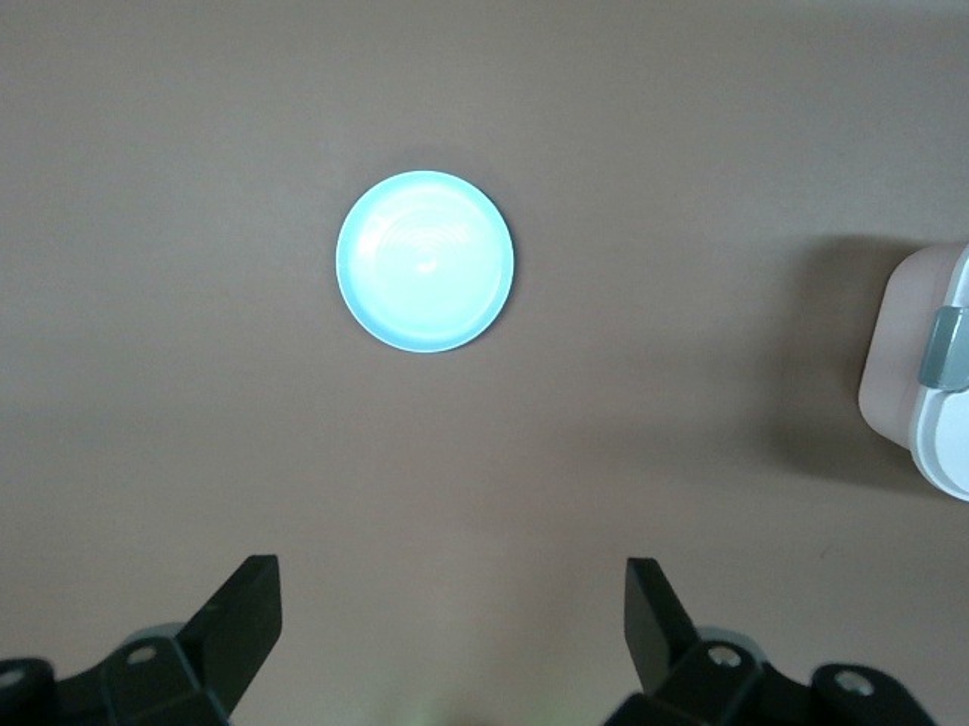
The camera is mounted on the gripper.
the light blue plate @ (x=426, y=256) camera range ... 61.3 cm
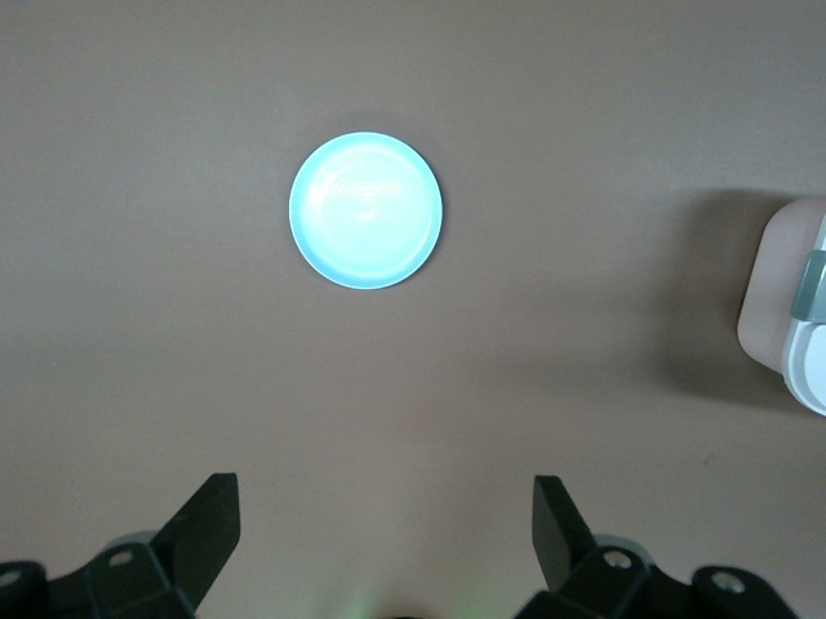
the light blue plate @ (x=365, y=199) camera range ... 60.5 cm
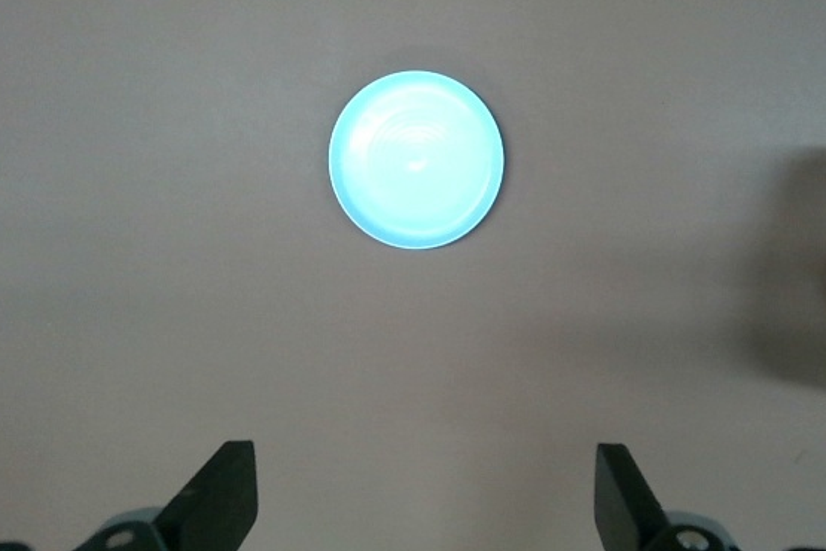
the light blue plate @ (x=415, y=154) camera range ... 61.4 cm
